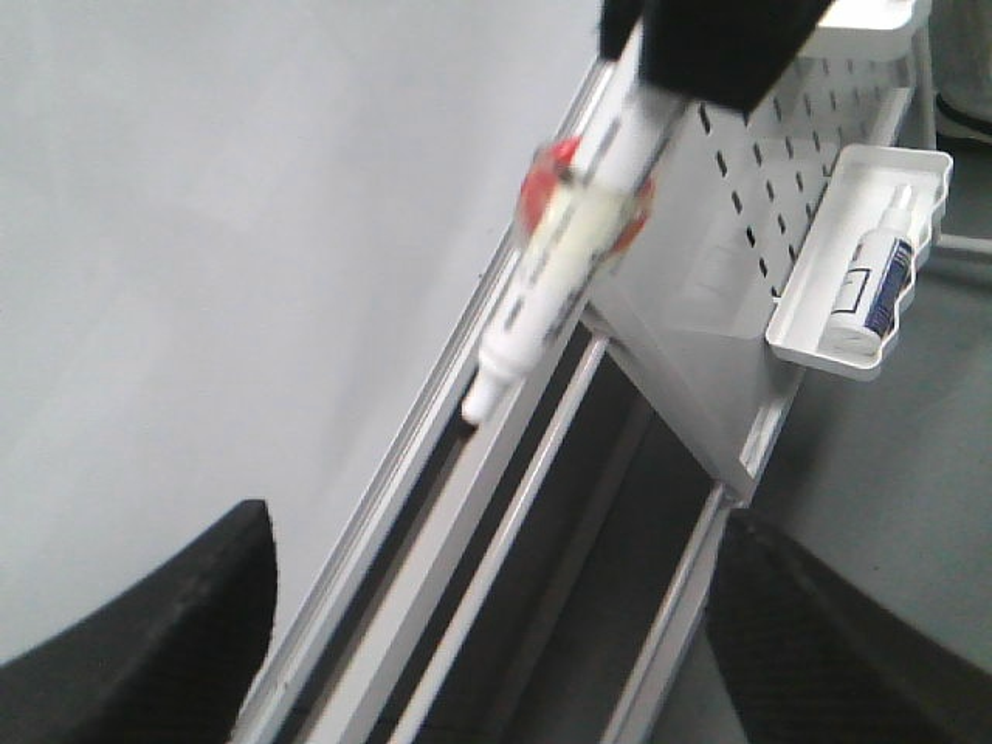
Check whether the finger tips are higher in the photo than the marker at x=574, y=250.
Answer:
No.
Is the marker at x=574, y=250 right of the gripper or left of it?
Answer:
Looks like right.
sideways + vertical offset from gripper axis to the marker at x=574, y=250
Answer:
It's 1.6 cm to the right and 3.7 cm up in the gripper's frame.
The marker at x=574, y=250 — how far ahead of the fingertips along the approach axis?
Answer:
About 4.6 cm along the axis.
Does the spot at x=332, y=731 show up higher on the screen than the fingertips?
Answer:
No.
